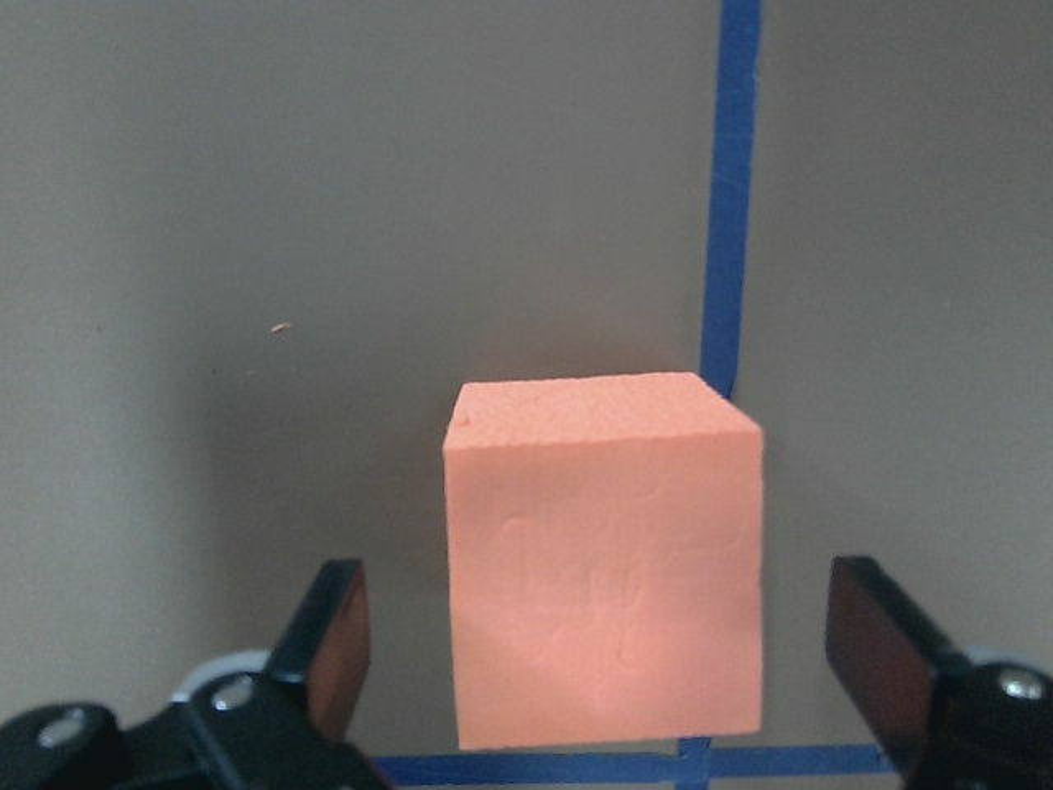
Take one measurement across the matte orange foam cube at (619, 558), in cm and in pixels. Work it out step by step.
True size: about 5.9 cm
Endpoints: (449, 566), (761, 552)
Apparent size = sqrt((761 - 449)^2 + (566 - 552)^2) = 312 px
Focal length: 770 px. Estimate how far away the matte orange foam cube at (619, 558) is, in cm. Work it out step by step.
Depth = focal length * true size / apparent size = 770 * 5.9 / 312 = 14.6 cm
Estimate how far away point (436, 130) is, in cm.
18.5
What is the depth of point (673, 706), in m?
0.15
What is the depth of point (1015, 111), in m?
0.19
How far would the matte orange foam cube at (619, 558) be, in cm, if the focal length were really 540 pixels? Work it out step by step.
Depth = focal length * true size / apparent size = 540 * 5.9 / 312 = 10.2 cm
